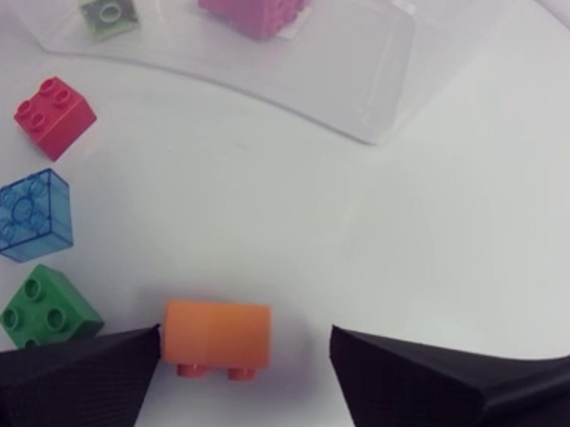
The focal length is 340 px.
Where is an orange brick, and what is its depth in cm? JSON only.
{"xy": [214, 331], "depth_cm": 9.6}
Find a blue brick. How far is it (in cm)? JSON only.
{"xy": [33, 200], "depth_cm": 12.1}
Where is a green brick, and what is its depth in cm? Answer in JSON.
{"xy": [49, 316], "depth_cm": 10.7}
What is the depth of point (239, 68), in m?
0.159
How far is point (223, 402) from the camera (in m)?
0.119
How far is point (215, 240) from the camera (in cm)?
13.6
